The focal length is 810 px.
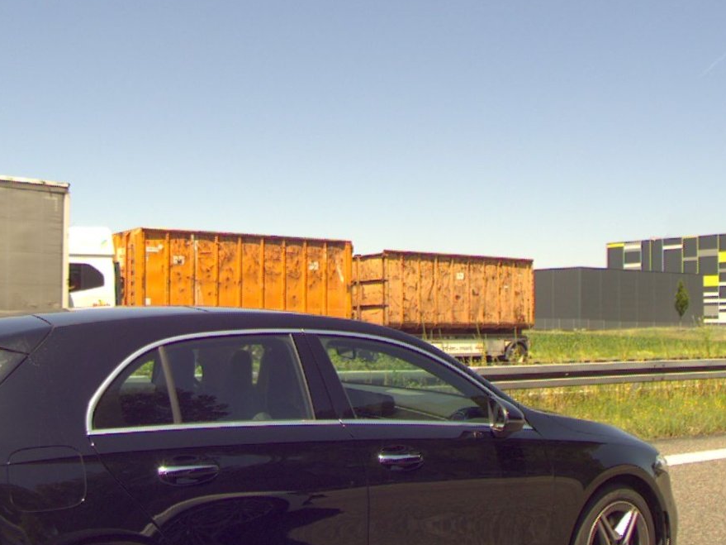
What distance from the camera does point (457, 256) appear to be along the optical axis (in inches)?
1121

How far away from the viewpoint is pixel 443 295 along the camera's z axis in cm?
2791

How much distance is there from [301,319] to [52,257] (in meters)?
10.6

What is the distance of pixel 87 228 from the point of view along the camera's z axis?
15677 mm

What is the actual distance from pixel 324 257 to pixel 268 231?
2.17 m

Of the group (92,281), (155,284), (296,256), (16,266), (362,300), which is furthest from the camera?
(362,300)

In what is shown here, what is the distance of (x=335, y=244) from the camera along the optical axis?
24.9m

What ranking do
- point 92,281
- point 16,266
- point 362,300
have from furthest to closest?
point 362,300
point 92,281
point 16,266

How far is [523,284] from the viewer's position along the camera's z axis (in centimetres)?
3042

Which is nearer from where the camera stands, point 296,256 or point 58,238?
point 58,238

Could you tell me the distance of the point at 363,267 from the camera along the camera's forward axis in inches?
1007

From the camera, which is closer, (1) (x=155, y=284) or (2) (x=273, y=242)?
(1) (x=155, y=284)

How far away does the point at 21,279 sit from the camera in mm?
14803

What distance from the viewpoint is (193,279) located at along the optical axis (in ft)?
71.4

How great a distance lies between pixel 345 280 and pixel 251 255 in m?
3.53

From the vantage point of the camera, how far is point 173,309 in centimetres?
2188

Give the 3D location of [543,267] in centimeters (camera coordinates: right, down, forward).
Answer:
(642, -14, 3128)

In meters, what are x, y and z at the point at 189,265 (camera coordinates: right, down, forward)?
(-4.68, -0.17, 21.61)

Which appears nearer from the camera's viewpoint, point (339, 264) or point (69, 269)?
point (69, 269)

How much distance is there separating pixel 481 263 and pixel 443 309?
2385mm

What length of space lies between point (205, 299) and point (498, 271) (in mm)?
11856

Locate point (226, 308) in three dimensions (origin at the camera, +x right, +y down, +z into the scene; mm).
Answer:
(-3792, 959, 22340)

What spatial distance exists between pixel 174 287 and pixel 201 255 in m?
1.15
